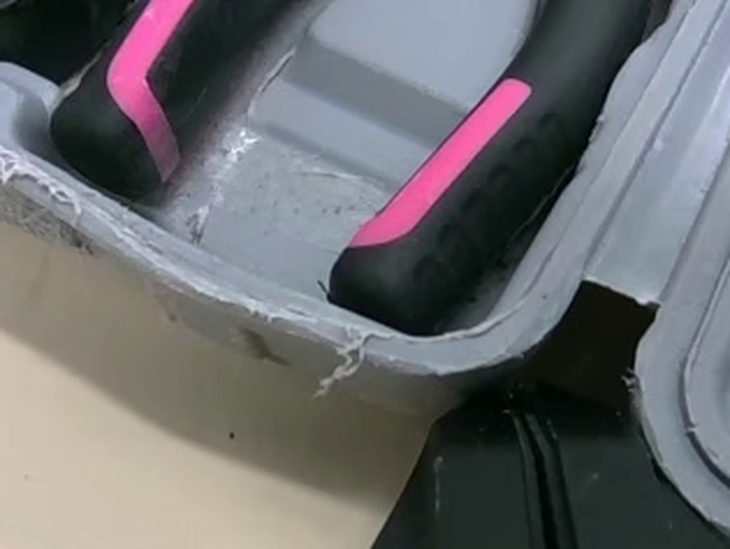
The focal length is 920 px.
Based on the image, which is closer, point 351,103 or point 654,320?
point 654,320

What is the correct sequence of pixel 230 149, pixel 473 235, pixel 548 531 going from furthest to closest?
pixel 230 149 → pixel 473 235 → pixel 548 531

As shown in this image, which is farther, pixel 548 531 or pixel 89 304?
pixel 89 304

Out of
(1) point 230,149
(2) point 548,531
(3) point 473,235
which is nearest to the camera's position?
(2) point 548,531

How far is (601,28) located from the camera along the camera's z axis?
0.104m

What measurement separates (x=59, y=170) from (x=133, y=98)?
0.011 metres

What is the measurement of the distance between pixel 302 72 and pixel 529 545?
72mm

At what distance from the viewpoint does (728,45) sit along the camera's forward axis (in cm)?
10.4

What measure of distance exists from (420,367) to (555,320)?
13 millimetres

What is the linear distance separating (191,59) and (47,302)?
3.5 centimetres

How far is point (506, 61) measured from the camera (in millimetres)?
114

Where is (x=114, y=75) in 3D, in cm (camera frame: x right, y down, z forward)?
(-2.6, -2.1, 9.9)

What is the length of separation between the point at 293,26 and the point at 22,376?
5.4 cm

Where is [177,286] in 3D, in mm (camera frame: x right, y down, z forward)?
(-17, 1, 85)

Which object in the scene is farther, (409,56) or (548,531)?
(409,56)

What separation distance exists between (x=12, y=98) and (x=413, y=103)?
0.044 m

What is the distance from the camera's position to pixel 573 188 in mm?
92

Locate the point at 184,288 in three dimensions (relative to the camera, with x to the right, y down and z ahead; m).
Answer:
(-0.016, 0.001, 0.085)

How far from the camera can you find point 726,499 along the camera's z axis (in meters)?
0.069

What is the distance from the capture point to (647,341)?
79 mm

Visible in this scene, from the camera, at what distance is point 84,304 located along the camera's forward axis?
0.113 metres

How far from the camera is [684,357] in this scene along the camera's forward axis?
0.078 meters

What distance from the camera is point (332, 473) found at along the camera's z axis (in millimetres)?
100
